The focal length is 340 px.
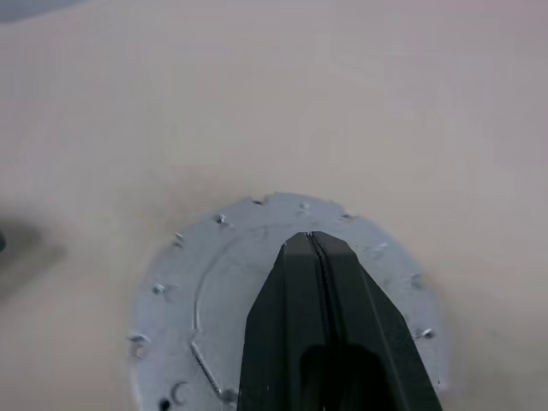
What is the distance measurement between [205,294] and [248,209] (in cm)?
3.2

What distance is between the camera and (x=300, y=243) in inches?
3.25

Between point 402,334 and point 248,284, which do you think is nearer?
point 402,334

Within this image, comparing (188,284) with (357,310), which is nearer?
(357,310)

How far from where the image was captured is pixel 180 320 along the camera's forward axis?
0.090 metres

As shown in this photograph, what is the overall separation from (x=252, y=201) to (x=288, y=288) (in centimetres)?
5.6

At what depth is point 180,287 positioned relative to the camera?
9.7 cm

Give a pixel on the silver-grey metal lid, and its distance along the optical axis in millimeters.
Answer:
(231, 299), 94 millimeters

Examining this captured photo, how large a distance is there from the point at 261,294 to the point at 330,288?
14mm

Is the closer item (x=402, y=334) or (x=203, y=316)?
(x=402, y=334)

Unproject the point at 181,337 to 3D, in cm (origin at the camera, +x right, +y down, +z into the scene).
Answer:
(-2.3, 3.4, 8.7)

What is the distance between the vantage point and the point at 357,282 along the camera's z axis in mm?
68

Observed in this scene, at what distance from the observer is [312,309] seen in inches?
2.46

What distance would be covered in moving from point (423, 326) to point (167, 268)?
0.238 feet

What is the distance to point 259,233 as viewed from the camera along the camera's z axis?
0.343ft

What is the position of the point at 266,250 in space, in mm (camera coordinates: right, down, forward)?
(-1, 13, 102)

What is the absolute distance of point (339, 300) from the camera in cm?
6.4

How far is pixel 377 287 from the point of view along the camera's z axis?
7.0 cm
